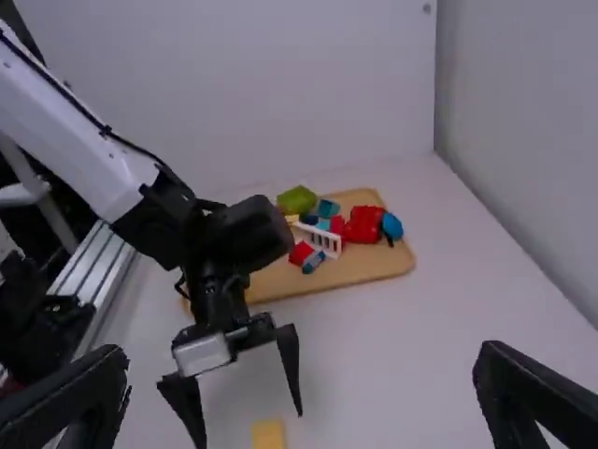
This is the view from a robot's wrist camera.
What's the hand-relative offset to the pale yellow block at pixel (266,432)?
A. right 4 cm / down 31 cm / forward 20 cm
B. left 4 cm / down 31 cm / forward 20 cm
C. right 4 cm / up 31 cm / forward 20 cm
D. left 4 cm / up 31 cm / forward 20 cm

B.

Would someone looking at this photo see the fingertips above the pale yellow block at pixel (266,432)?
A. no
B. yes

B.

